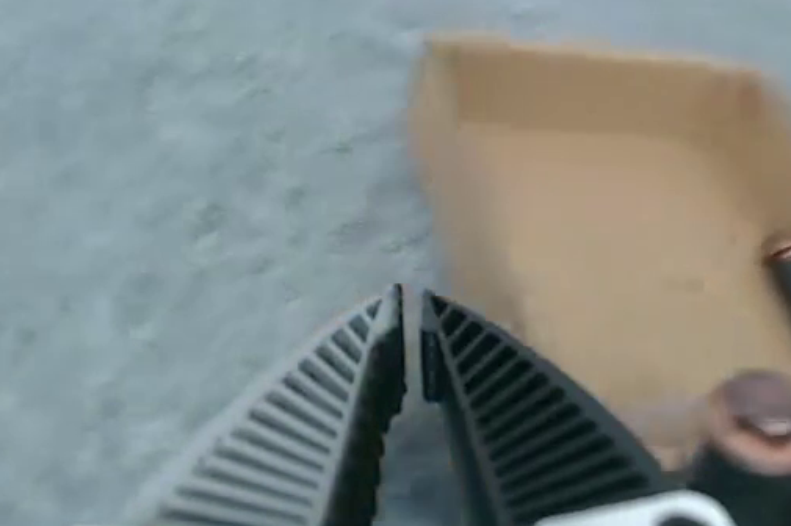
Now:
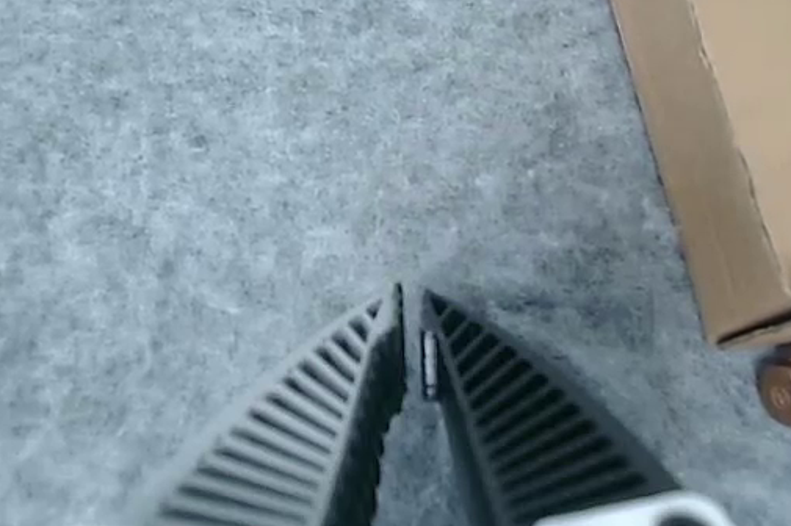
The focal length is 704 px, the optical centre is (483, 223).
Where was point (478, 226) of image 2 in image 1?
hidden
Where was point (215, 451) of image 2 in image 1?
on the gripper
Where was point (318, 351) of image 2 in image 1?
on the gripper
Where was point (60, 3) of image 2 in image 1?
out of view
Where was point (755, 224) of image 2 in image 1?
hidden
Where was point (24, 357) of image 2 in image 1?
out of view
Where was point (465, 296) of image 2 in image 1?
hidden
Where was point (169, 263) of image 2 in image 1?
out of view
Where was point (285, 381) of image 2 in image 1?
on the gripper
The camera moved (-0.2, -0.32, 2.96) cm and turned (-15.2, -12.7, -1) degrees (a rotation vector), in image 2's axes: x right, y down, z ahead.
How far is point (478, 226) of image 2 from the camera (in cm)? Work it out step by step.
In image 1: hidden, so can't triangulate
Estimated depth: about 17.7 cm
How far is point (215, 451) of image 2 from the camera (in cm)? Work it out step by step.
In image 1: it moves with the camera, so can't triangulate
Estimated depth: about 9.1 cm
